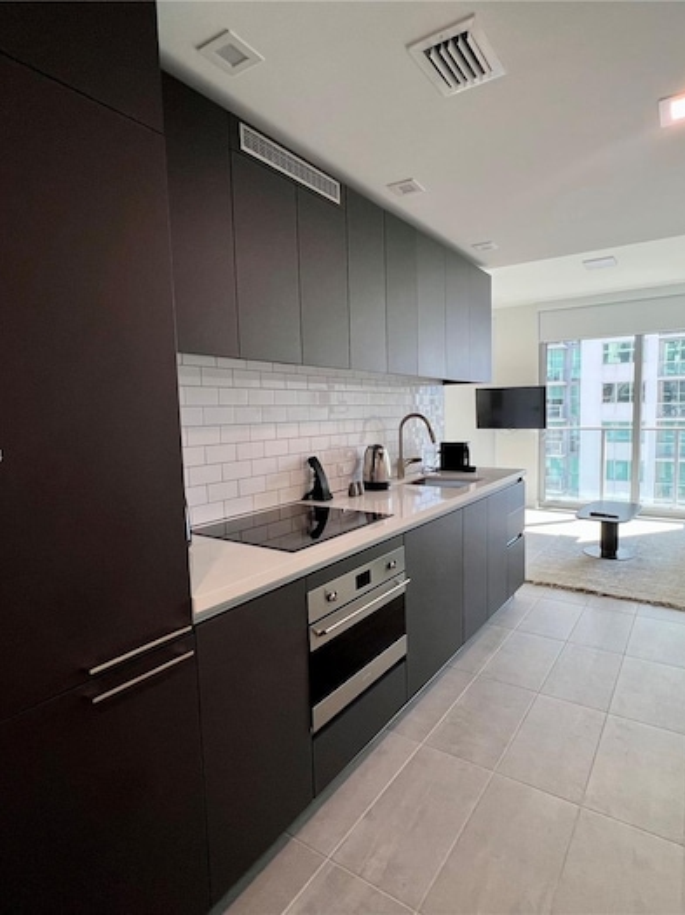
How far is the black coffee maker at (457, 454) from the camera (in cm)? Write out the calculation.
Endpoints: (439, 466), (474, 466)
Physical size ≈ 25.6 cm
Apparent size = 474 − 439 = 35 px
Focal length ≈ 490 px
Distance = focal length × physical size / apparent size = 490 × 25.6 / 35 = 358.4 cm
